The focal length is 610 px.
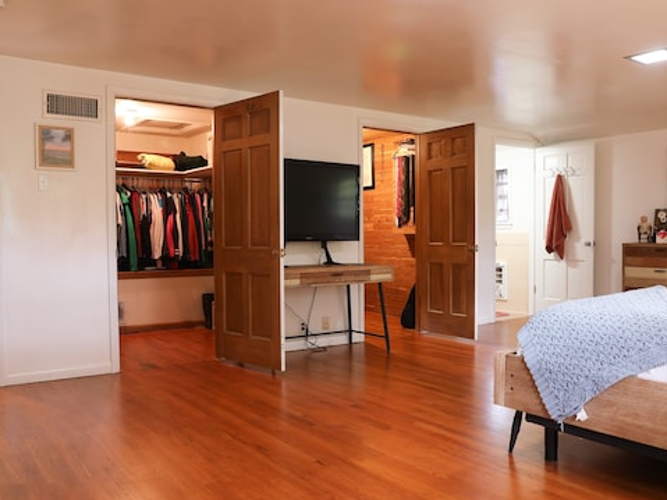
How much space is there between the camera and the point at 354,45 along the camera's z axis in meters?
3.85

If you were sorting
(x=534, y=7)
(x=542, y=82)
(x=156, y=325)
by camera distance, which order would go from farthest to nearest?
(x=156, y=325) > (x=542, y=82) > (x=534, y=7)

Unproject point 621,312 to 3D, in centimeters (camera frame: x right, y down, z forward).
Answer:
(119, 26, 248)

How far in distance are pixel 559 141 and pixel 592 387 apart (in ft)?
18.6

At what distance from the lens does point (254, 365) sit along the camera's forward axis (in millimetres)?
4659

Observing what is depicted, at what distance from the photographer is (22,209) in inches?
169

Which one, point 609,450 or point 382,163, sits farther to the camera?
point 382,163

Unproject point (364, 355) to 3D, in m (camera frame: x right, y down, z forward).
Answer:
(0.26, 0.89, 5.11)

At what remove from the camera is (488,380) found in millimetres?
4127

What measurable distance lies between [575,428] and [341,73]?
302cm

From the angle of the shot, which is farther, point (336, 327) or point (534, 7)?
point (336, 327)

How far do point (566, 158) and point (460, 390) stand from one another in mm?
4256

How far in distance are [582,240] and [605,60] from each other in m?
3.24

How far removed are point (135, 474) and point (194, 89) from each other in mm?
3185

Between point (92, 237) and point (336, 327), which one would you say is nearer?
point (92, 237)

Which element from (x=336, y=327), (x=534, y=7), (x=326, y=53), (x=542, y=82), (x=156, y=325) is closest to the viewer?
(x=534, y=7)

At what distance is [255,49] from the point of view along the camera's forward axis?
13.0 ft

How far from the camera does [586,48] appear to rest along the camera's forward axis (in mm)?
3894

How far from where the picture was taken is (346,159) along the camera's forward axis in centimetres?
563

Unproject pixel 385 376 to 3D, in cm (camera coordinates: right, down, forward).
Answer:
(37, 90, 432)

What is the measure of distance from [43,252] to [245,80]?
1.93 meters

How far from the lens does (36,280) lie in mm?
4338

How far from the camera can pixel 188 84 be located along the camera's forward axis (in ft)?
15.9
